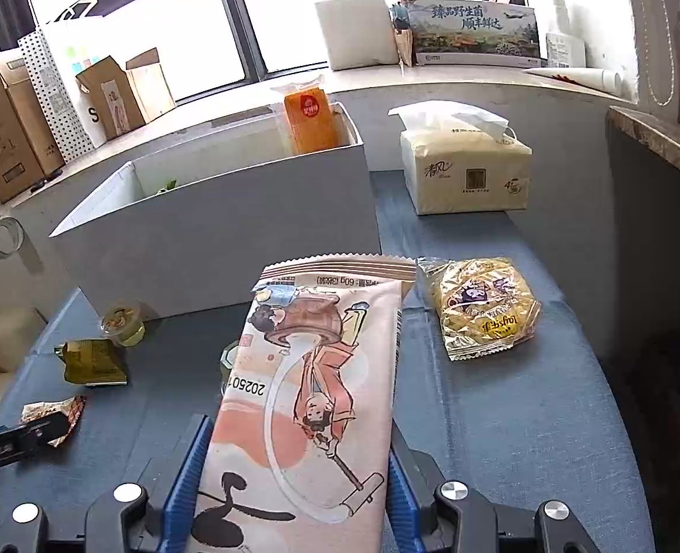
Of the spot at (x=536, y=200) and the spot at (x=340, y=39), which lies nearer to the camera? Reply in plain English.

The spot at (x=536, y=200) is in front.

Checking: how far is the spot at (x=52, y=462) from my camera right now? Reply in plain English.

19.4 cm from the camera.

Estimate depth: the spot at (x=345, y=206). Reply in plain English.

27.1 cm, roughly.

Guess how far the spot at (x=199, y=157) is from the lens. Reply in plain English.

Maybe 42.8 cm.

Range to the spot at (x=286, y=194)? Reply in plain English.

26.1 cm or so.

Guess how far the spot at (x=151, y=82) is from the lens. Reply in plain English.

Its depth is about 77.4 cm.

